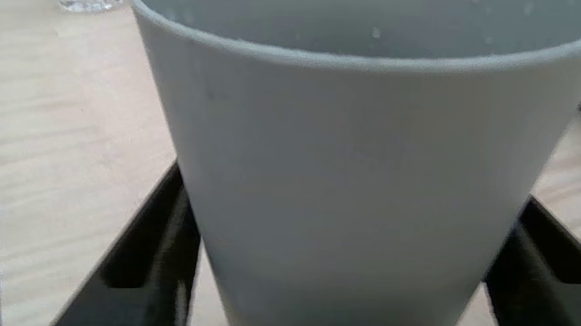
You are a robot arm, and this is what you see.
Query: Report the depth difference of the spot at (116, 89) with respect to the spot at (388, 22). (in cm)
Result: I'd say 18.2 centimetres.
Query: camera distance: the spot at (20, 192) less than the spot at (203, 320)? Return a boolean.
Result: False
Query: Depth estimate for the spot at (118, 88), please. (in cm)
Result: Depth: 29.5 centimetres.
